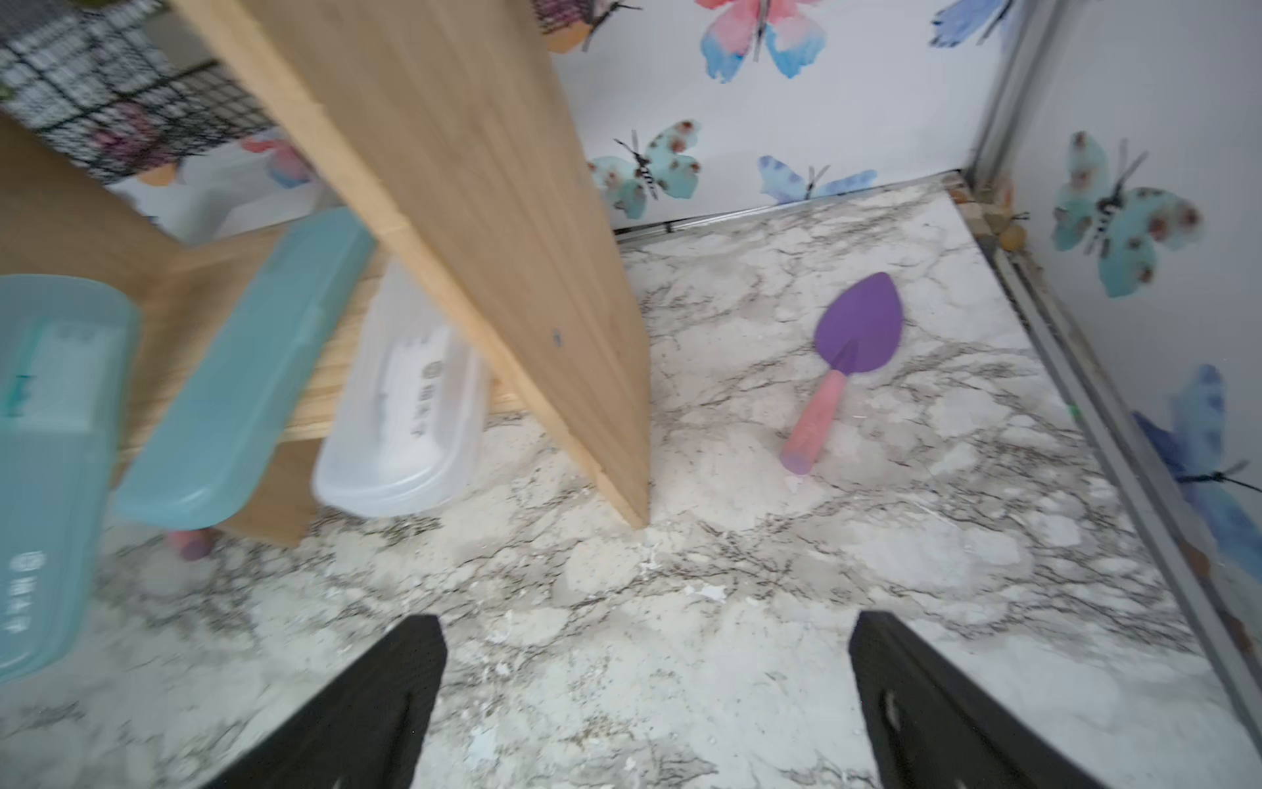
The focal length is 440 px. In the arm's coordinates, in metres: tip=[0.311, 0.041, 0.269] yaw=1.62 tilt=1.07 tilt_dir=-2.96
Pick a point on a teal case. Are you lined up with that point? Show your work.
Teal case: at (194, 475)
Spot straight below the gripper: (720, 689)
Error right in the image ≈ -0.240 m
Error up in the image ≈ 0.078 m
Image right, in the arm's axes = (cos(yaw), sin(yaw)) = (cos(1.62), sin(1.62)) = (-0.049, 0.999)
Image up, in the arm's axes = (-sin(yaw), cos(yaw)) = (-0.999, -0.049)
Move = error right · image right + error up · image up = -0.240 · (-0.049, 0.999) + 0.078 · (-0.999, -0.049) = (-0.066, -0.244) m
Goal = tip + move = (0.311, 0.041) + (-0.066, -0.244) = (0.245, -0.203) m
Distance to move = √((-0.066)² + (-0.244)²) = 0.253 m
Lined up (within 0.02 m)? 0.253 ≥ 0.02, so no
